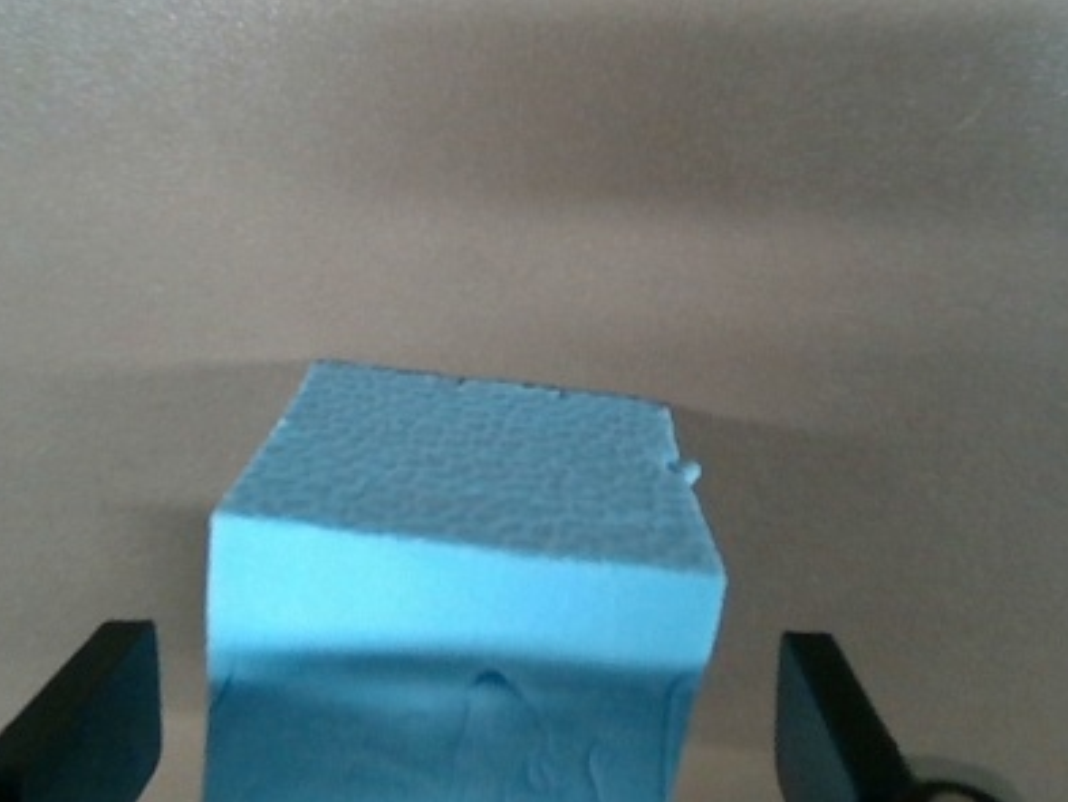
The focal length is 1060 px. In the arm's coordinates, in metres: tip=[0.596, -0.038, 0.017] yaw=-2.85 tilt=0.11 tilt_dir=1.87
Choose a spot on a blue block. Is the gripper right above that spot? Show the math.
Blue block: pixel (457, 719)
Going straight down, the gripper lands at: (469, 692)
Gap right in the picture ≈ 0.001 m
Gap up in the picture ≈ 0.018 m, after correcting for the viewing angle (in raw pixels, the point is below the landing spot)
Picture right, in the arm's axes = (cos(yaw), sin(yaw)) = (cos(-2.85), sin(-2.85)) = (-0.958, -0.287)
Picture up, in the arm's axes = (-sin(yaw), cos(yaw)) = (0.287, -0.958)
Move = gap right · picture right + gap up · picture up = 0.001 · (-0.958, -0.287) + 0.018 · (0.287, -0.958) = (0.004, -0.018) m
New position = tip + move = (0.596, -0.038) + (0.004, -0.018) = (0.600, -0.056) m
Length of the move = √(0.004² + (-0.018)²) = 0.018 m
Lined up (within 0.02 m)? 0.018 < 0.02, so yes
